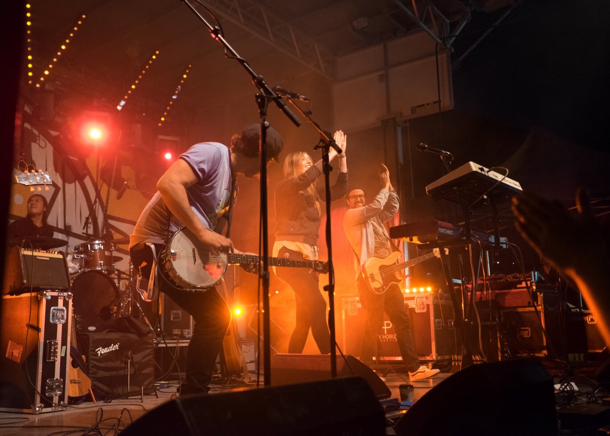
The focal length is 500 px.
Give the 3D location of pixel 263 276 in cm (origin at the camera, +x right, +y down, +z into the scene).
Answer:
(-22, 30, 259)

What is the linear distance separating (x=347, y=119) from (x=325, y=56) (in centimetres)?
139

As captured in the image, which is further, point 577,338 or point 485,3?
point 485,3

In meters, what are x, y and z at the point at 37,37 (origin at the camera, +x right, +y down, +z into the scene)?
(-4.99, -3.37, 9.41)

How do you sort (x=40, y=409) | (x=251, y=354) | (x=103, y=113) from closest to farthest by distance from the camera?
(x=40, y=409) → (x=251, y=354) → (x=103, y=113)

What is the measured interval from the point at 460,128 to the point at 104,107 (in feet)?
23.5

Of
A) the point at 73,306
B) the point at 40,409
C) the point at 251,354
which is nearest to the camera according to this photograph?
the point at 40,409

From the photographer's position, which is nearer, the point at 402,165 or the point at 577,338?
the point at 577,338

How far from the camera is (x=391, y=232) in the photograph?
481cm

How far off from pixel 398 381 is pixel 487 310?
176cm

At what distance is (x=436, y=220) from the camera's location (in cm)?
430

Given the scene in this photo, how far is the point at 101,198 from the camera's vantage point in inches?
404

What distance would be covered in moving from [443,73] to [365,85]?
1551 millimetres

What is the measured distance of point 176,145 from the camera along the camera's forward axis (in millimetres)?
11211

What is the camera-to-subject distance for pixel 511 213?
9.60 metres

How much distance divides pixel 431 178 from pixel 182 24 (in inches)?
214

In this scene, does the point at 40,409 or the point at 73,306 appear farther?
the point at 73,306

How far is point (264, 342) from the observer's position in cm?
233

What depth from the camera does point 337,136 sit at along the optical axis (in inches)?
195

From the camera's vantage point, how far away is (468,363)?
4.15 metres

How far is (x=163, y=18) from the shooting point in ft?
29.7

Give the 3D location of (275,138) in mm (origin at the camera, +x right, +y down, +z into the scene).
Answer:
(-209, -556, 3512)

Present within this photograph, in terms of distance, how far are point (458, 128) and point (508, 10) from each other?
2.34 metres
